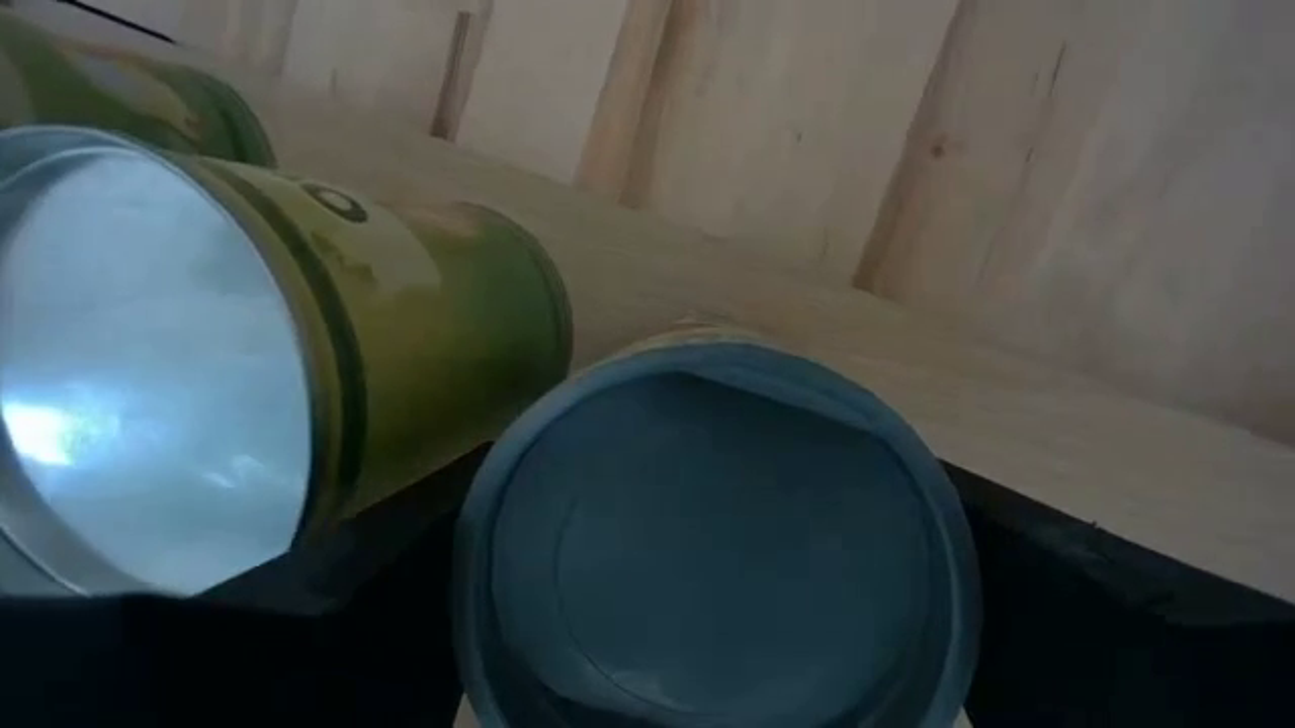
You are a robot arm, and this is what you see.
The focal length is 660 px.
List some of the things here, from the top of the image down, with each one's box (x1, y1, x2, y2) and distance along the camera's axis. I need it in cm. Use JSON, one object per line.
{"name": "green tin can", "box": [0, 10, 275, 166], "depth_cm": 12.9}
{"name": "green tin can", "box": [0, 127, 571, 595], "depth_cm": 8.0}

